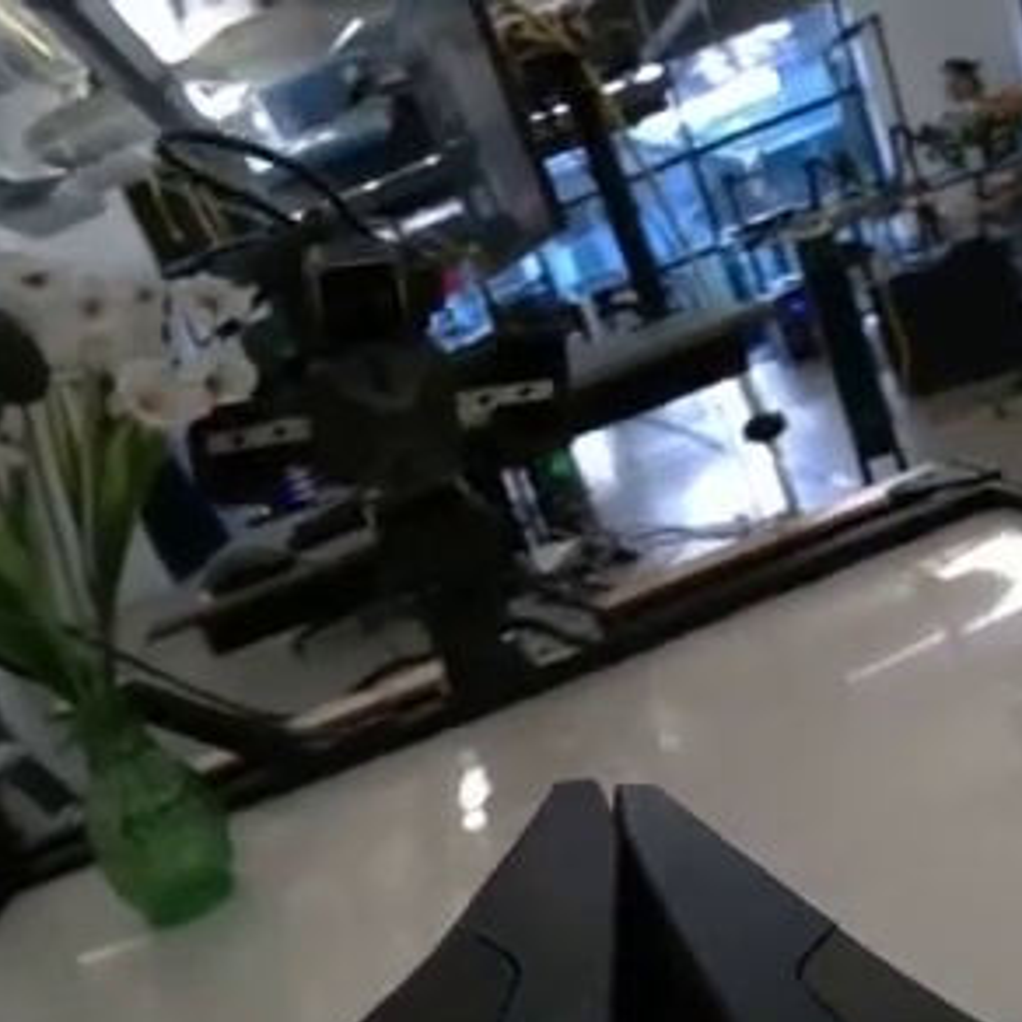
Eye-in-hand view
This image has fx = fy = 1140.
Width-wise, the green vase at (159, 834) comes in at 7.4 cm.
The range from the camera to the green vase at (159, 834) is 62.5 cm.
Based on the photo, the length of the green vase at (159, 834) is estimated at 11.7 cm.
